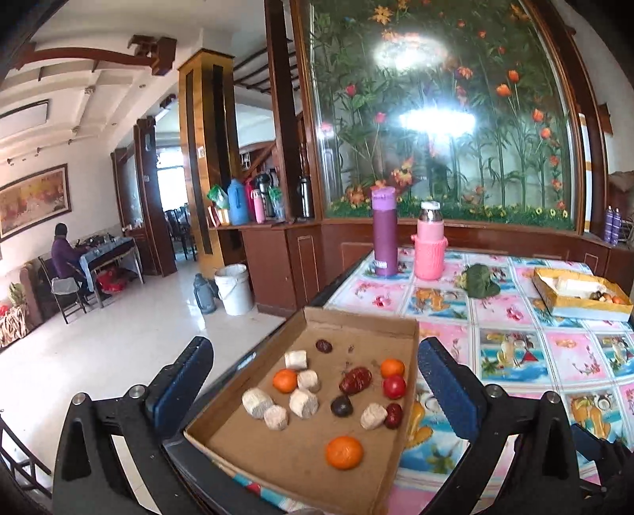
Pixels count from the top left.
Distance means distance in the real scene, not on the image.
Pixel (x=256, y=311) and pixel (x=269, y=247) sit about 0.64 meters from each other.
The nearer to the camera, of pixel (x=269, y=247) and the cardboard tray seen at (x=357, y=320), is the cardboard tray seen at (x=357, y=320).
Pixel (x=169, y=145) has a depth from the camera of 3.64 meters.
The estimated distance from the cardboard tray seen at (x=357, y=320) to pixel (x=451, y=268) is 0.36 meters.
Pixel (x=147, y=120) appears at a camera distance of 2.49 meters.
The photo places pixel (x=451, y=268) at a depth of 0.59 meters.
